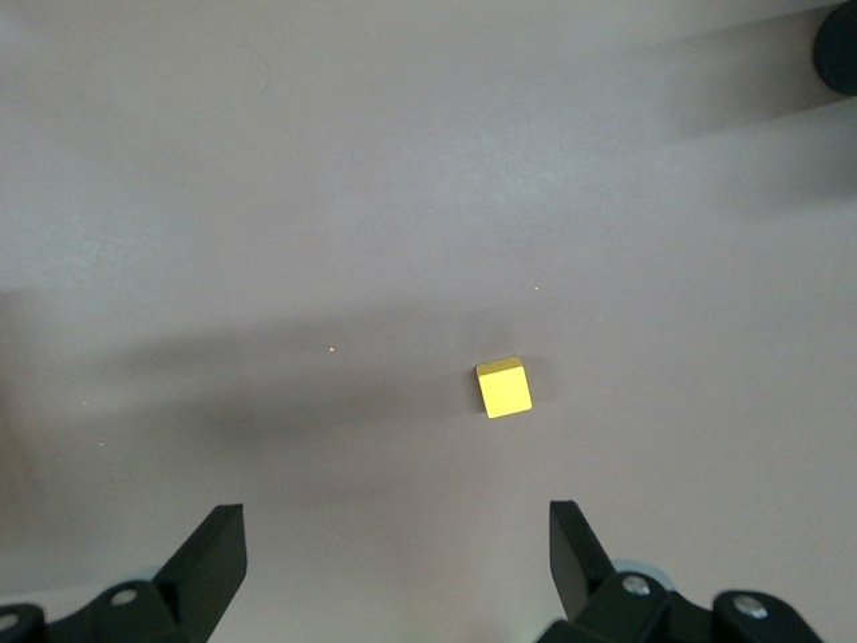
[request] How wide should I open the fingers to get around the block in inches?
[reply] The real-world width of the block is close to 2.0 in.
[request] Quick one: depth of the block in inches?
[reply] The camera sees the block at a depth of 21.9 in.
